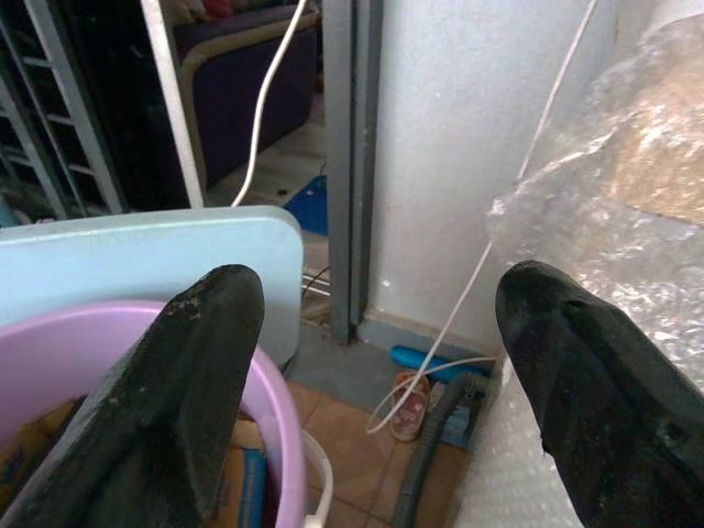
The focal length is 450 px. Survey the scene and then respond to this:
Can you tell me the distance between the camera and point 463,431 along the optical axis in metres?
0.882

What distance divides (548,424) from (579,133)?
0.130 m

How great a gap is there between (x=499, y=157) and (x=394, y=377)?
0.531 meters

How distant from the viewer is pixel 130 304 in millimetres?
367

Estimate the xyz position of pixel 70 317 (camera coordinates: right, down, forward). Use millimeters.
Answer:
(-223, 44, 352)

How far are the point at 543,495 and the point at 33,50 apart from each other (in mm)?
1271

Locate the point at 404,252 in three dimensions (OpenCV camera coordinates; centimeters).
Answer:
(10.1, -2.0, 91.4)

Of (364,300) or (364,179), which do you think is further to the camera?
(364,300)

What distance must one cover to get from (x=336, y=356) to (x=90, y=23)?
94.3 centimetres

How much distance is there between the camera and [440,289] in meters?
0.931

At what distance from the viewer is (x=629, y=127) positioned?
0.155 m

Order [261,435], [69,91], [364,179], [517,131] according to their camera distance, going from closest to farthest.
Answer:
[261,435], [517,131], [364,179], [69,91]

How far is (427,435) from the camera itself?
2.884 feet

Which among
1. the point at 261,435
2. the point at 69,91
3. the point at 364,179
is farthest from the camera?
the point at 69,91

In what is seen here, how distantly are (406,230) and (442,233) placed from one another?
0.237ft

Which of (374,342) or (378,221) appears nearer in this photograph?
(378,221)

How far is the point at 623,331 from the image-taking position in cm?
7.0

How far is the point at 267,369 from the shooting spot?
0.322m

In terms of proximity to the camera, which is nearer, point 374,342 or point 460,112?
point 460,112

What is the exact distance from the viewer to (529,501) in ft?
0.811

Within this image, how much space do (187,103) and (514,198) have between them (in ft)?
3.642

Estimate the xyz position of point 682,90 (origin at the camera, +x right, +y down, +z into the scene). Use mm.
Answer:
(106, -55, 144)

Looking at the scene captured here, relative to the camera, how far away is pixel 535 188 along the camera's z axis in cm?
18.3
